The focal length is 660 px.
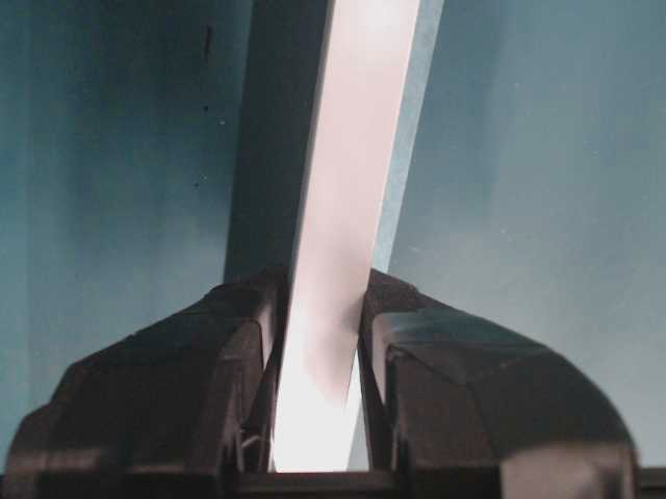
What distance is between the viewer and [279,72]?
16.5 cm

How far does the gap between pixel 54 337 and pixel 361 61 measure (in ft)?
0.396

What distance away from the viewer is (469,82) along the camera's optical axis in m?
0.166

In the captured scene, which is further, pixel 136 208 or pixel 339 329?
pixel 136 208

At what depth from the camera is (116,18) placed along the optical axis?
0.529 feet

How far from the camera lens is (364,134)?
0.403 feet

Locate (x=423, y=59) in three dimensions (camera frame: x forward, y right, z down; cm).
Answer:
(16.4, 2.5, -4.6)

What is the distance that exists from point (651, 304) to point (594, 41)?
0.242 feet

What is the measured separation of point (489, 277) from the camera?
181 mm

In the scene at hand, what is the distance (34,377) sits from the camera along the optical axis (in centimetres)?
18.9

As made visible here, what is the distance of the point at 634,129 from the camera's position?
0.554 ft

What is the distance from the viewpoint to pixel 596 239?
17.8 centimetres

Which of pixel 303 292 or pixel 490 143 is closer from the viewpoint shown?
pixel 303 292

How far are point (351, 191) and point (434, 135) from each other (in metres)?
0.053

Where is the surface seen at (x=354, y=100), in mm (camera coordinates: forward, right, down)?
(121, 6, -26)

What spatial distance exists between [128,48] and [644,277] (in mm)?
149

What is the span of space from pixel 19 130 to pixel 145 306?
5.6cm

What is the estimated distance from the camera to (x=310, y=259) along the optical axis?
0.129 m

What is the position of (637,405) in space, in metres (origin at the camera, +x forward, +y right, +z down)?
(0.192, 0.092, 0.047)
